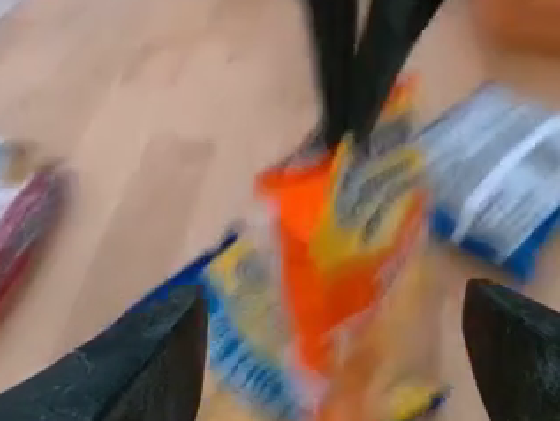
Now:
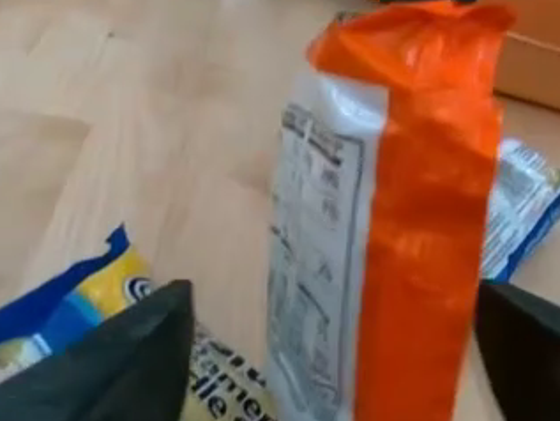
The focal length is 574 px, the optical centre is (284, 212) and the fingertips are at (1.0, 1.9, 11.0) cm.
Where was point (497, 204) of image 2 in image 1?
[525, 184]
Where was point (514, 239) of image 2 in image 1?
[544, 211]
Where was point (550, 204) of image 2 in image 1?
out of view
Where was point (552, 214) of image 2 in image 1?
out of view
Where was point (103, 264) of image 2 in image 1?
[219, 253]
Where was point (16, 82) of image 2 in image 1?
[164, 115]
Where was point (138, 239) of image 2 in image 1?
[248, 229]
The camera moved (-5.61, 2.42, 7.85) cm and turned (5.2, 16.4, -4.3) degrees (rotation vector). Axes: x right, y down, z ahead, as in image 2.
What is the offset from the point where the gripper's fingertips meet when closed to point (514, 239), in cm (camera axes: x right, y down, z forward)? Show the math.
In image 1: (544, 211)
Lens distortion: small
Without the rotation = (544, 211) rotated by (-5.2, -16.4, 4.3) degrees = (363, 274)
Disparity in x = 363 - 514 = -151 px
Pixels from centre = 363 - 284 = 79 px
Depth = (focal length * move right - pixels from centre * move ahead) / disparity = (574 * (-5.61) - 79 * 7.85) / (-151) = (-3220.14 - 620.15) / (-151) = -3840.29 / (-151) = 25.4 cm
Right of the camera = (x - centre x) * depth / focal length = (514 - 284) * 25.4 / 574 = 10.2 cm
Down from the camera = (y - centre y) * depth / focal length = (239 - 212) * 25.4 / 574 = 1.2 cm
Offset = (right, down, depth) - fingertips = (10.2, 1.2, 25.4) - (1.0, 1.9, 11.0) = (9.2, -0.7, 14.4) cm
Would the fingertips close on that exact spot? no
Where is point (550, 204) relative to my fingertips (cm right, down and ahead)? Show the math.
In image 1: out of view, so can't triangulate
Estimated depth: about 28.4 cm
Right of the camera = (x - centre x) * depth / focal length = (550 - 284) * 28.4 / 574 = 13.2 cm
Down from the camera = (y - centre y) * depth / focal length = (204 - 212) * 28.4 / 574 = -0.4 cm
Offset = (right, down, depth) - fingertips = (13.2, -0.4, 28.4) - (1.0, 1.9, 11.0) = (12.2, -2.3, 17.4) cm
Would the fingertips close on that exact spot? no
